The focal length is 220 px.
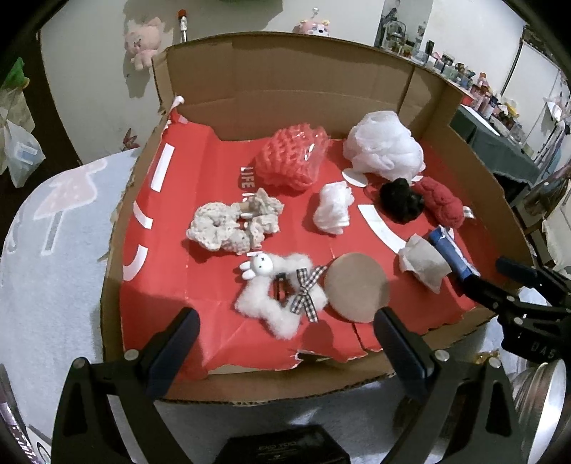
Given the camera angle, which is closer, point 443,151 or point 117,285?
point 117,285

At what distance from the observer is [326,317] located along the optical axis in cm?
14.8

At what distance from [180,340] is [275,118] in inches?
9.64

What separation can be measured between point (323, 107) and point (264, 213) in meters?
0.163

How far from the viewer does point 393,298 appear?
15.9 centimetres

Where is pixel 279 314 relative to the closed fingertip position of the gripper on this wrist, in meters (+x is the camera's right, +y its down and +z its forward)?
(-0.004, 0.009, 0.006)

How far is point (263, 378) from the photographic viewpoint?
0.114 meters

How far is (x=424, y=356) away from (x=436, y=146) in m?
0.315

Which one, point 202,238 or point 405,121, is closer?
point 202,238

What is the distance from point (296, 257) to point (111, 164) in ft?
0.941

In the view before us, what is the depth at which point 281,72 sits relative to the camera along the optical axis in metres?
0.177

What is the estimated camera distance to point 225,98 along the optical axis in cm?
19.2

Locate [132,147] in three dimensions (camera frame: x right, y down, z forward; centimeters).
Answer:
(-90.0, -58.9, 95.6)

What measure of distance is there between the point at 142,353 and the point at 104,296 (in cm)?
4.3

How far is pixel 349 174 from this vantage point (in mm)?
229

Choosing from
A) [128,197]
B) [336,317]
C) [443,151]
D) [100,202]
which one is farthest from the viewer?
[443,151]

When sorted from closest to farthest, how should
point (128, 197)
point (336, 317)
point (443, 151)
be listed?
1. point (128, 197)
2. point (336, 317)
3. point (443, 151)

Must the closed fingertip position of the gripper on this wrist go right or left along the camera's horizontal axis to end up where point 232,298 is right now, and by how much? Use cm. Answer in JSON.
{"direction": "left", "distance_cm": 3.8}

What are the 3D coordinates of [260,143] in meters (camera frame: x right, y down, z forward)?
(-0.031, -0.127, 0.245)

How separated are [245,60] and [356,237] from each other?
0.684 feet

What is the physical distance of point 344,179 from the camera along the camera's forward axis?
222 mm

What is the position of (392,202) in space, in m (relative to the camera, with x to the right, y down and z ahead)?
(0.104, -0.044, 0.193)

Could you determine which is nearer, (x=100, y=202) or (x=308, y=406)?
(x=308, y=406)

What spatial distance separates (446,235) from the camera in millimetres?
183

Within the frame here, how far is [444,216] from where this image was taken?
19.3 cm

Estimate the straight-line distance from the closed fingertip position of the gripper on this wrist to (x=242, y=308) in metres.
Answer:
0.031

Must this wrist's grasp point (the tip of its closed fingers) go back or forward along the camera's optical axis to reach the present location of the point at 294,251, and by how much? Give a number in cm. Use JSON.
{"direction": "forward", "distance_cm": 4.3}
